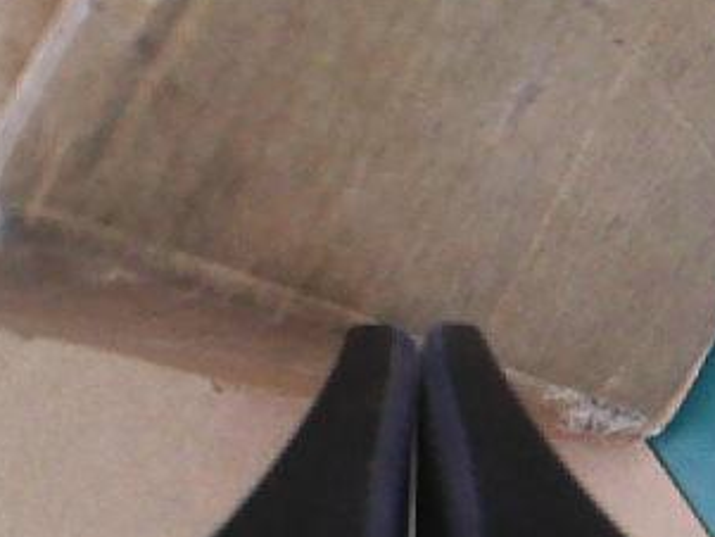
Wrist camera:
[request] From where this photo was taken, how far away is the point at (x=319, y=60)?
[reply] 10.7 centimetres
[request] Looking at this photo, what's the depth of the point at (x=625, y=108)?
[reply] 15.6 centimetres
[request] In terms of distance from the camera, does the point at (x=357, y=269) exceed the point at (x=578, y=238)? Yes or no?
[reply] No
[request] How far does the camera sit from the point at (x=32, y=459)?
[reply] 31.7 centimetres
